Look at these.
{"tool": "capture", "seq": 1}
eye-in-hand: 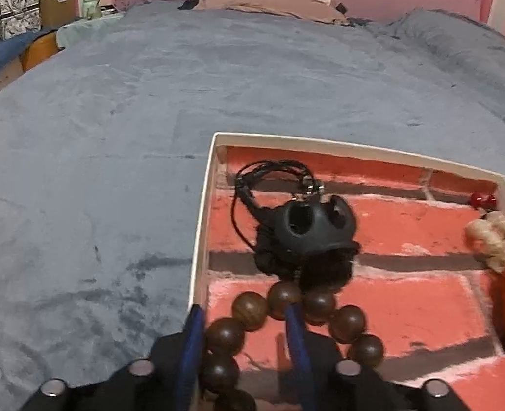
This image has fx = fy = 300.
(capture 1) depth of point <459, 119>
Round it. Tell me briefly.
Roughly 46 cm from the viewpoint.
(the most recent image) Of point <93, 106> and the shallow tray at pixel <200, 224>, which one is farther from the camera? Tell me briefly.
I'd go with point <93, 106>.
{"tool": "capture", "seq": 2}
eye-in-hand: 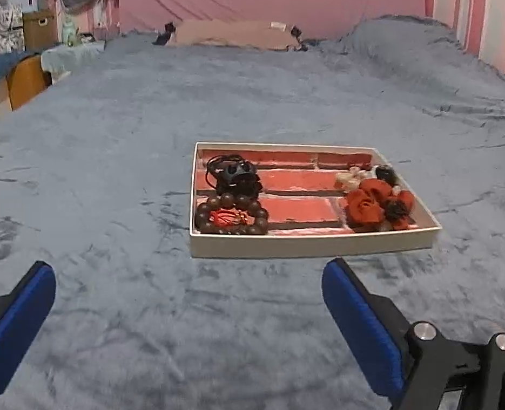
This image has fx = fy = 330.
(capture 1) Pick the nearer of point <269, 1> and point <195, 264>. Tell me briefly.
Point <195, 264> is closer to the camera.
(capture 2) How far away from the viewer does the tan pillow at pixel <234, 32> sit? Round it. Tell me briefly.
Maybe 161 cm.
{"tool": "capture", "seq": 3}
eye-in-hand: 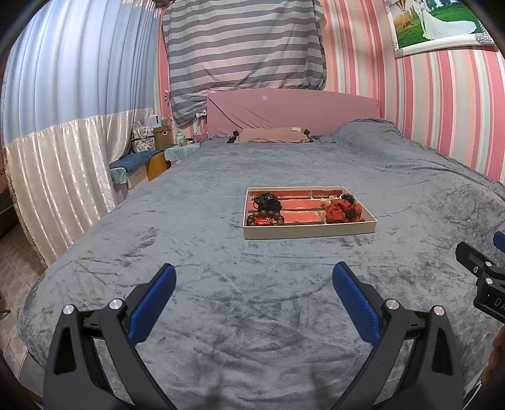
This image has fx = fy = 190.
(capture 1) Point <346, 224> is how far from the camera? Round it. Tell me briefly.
I'd estimate 16 cm.
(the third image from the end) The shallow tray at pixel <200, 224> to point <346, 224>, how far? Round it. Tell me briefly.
Around 8 cm.
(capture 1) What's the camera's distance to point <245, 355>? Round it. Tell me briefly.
It's roughly 14 cm from the lens.
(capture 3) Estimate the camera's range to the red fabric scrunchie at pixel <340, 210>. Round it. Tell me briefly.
I'd say 45 cm.
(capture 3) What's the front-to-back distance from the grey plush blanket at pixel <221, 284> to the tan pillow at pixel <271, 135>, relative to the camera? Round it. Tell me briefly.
Close to 145 cm.
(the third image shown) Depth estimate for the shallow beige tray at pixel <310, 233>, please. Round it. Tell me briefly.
The camera is 42 cm from the shallow beige tray at pixel <310, 233>.
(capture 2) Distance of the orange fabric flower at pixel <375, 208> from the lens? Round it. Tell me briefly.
Around 42 cm.
